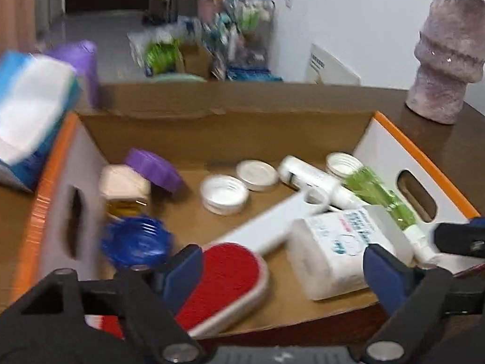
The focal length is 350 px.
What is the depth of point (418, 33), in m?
0.922
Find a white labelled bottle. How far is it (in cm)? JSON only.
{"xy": [342, 249], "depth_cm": 24.4}
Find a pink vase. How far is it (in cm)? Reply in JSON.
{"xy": [450, 57], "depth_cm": 52.1}
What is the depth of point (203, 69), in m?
2.184
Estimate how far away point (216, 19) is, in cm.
219.8
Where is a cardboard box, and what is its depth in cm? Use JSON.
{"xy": [230, 127], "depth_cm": 34.6}
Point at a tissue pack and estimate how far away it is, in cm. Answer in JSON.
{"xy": [14, 118], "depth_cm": 26.1}
